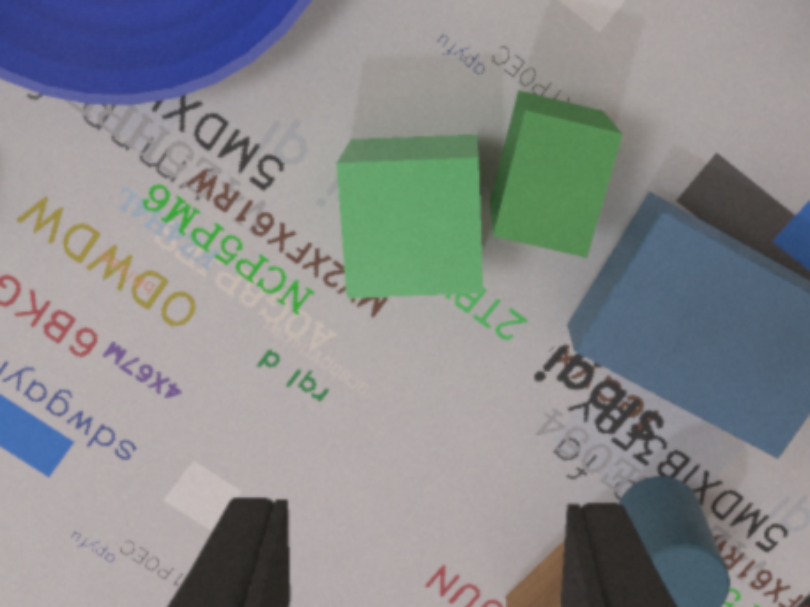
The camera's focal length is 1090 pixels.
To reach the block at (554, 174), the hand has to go right.
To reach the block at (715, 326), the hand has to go right.
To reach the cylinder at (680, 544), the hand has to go right.
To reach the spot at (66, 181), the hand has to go left.
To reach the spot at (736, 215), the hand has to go right.
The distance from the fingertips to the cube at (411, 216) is 0.160 m.
